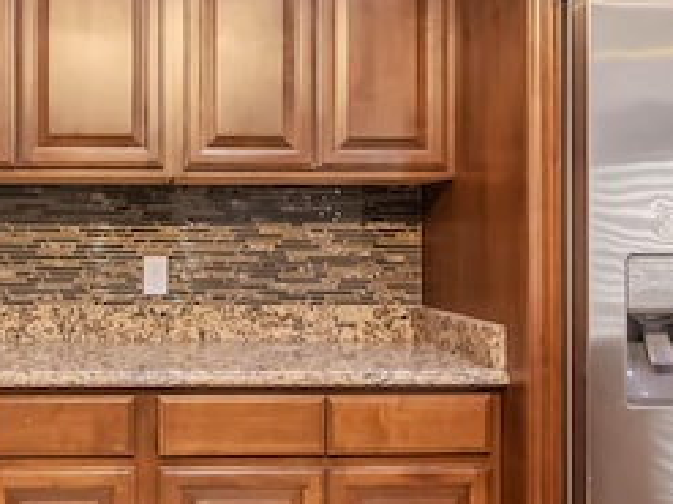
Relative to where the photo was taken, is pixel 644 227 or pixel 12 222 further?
pixel 12 222

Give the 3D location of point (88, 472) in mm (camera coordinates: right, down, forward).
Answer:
(-585, 520, 2340)

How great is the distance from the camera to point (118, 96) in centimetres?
267

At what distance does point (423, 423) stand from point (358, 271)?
2.48 feet

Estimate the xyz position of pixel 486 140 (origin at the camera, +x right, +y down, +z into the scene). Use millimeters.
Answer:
(359, -276, 2572)

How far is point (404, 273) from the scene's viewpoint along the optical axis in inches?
124

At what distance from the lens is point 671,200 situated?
2267mm

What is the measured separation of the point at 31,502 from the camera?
232cm

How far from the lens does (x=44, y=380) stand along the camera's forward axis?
231 cm

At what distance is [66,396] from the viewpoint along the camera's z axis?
7.67 ft

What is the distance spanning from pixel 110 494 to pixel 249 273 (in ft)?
3.01

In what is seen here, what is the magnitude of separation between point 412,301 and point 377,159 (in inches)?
21.6

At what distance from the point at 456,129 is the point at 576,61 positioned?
0.56m

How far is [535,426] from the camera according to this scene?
2.33 m

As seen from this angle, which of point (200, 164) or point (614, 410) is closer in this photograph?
point (614, 410)

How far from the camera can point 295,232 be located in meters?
3.10

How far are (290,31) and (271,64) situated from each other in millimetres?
101

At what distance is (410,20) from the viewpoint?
2790 mm

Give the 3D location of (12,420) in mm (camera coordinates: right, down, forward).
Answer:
(-762, 398, 2312)

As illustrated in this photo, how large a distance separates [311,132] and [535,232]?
0.73 meters
